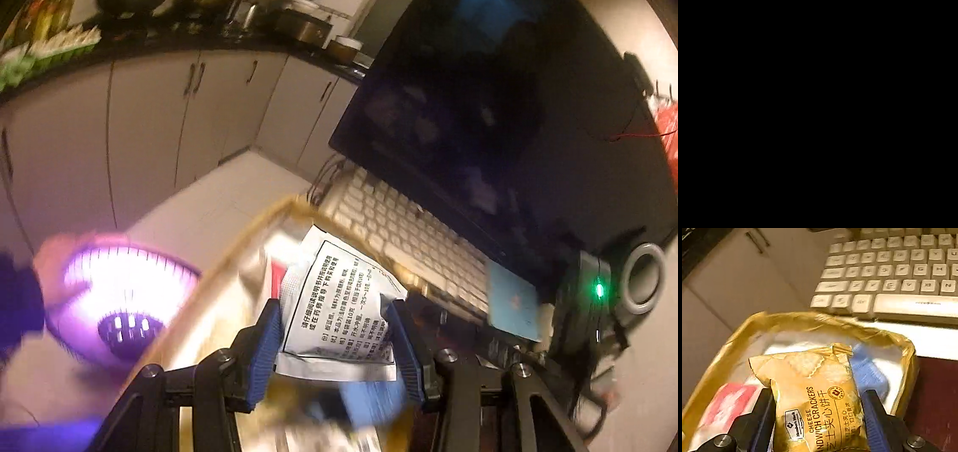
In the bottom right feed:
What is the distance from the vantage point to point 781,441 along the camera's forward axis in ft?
0.353

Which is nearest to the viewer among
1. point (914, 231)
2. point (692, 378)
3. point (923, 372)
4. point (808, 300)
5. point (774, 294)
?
point (923, 372)

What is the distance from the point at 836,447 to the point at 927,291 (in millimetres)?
155

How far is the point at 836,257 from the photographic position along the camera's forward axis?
27.3 cm

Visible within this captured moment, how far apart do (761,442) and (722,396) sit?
0.133m

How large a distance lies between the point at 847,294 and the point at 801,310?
1.052 m

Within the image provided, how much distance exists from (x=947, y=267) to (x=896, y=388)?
12.1 cm

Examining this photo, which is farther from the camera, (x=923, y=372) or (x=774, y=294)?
(x=774, y=294)

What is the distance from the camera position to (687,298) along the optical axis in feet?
2.632

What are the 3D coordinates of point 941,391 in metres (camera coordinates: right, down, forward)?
(0.094, 0.040, 0.168)

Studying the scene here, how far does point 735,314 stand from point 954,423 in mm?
962

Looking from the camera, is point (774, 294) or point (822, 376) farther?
point (774, 294)

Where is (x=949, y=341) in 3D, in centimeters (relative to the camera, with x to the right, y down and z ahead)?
(11.0, 0.1, 18.6)

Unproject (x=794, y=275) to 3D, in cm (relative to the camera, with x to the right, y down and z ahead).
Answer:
(-13.3, -33.1, 121.0)

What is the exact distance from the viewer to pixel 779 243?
1.104 meters

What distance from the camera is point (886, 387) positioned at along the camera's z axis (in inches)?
7.39

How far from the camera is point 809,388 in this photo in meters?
0.123

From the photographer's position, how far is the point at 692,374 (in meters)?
0.850

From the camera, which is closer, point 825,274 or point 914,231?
point 914,231

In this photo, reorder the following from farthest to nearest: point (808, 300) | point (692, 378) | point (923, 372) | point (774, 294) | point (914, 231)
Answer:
1. point (808, 300)
2. point (774, 294)
3. point (692, 378)
4. point (914, 231)
5. point (923, 372)

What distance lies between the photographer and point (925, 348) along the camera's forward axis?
19.5cm

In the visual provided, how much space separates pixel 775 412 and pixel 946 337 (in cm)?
15.5

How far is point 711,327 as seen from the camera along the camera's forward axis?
898 millimetres
